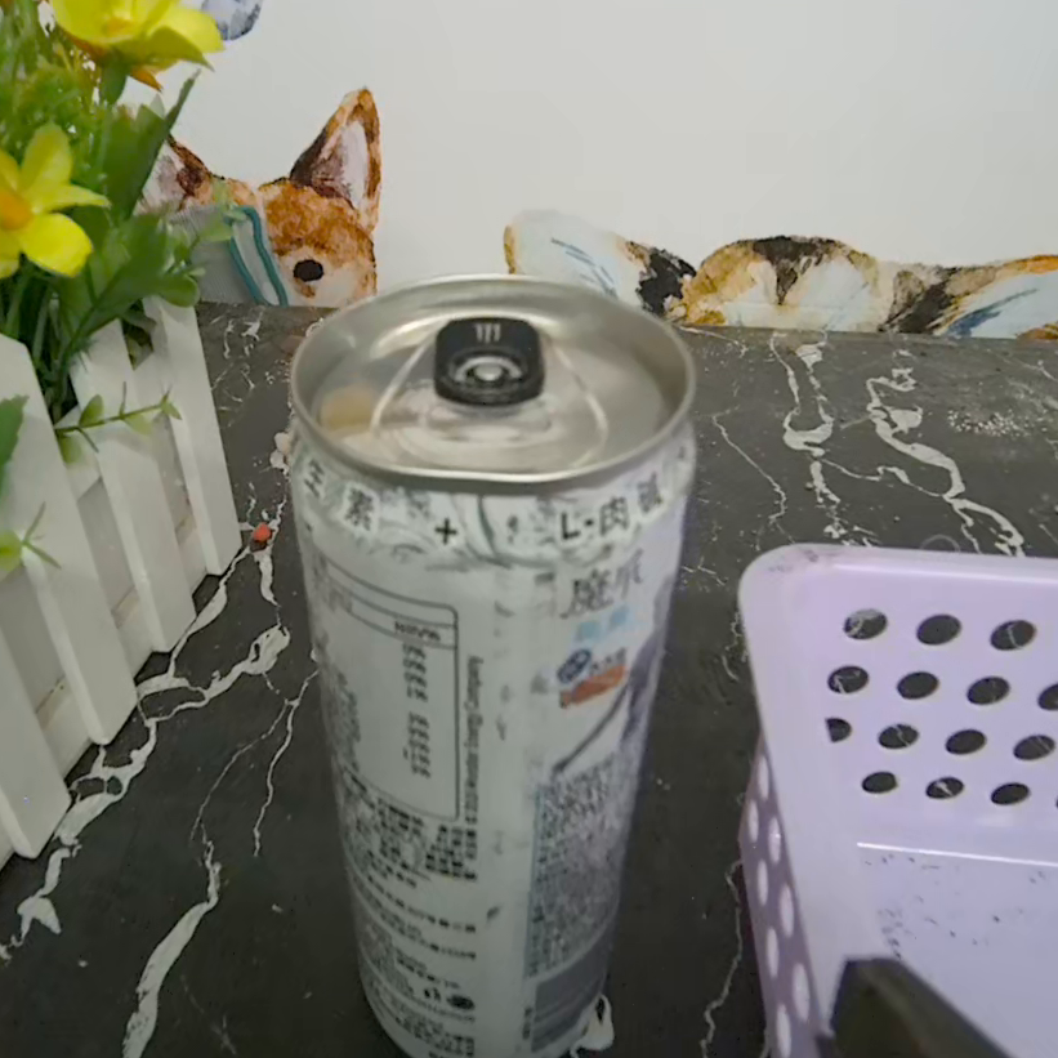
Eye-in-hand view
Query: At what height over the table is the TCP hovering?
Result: about 0.102 metres
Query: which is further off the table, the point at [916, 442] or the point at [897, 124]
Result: the point at [897, 124]
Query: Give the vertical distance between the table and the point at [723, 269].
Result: about 0.018 metres
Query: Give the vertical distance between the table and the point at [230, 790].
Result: about 0.000 metres
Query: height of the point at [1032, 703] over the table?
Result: about 0.051 metres
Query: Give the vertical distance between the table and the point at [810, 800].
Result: about 0.083 metres
